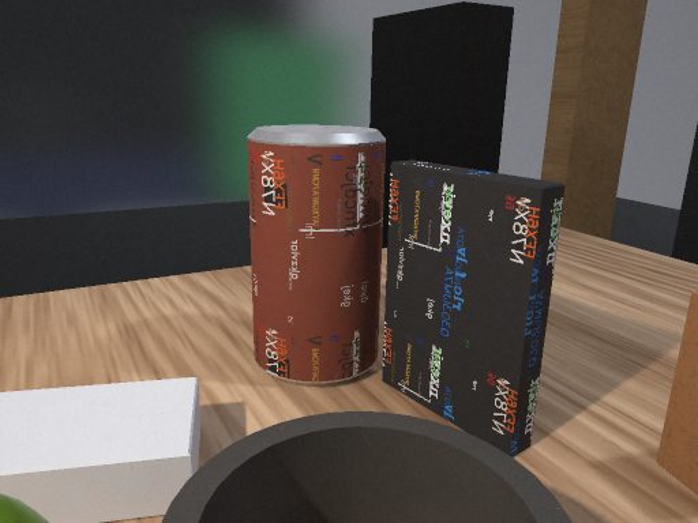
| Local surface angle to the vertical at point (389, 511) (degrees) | 0 |
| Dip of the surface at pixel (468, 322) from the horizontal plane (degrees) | 90 |
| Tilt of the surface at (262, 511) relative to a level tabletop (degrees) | 90 |
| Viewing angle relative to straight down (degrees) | 73 |
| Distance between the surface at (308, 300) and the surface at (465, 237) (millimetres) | 79 |
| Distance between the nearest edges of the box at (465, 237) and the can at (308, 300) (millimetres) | 8 |
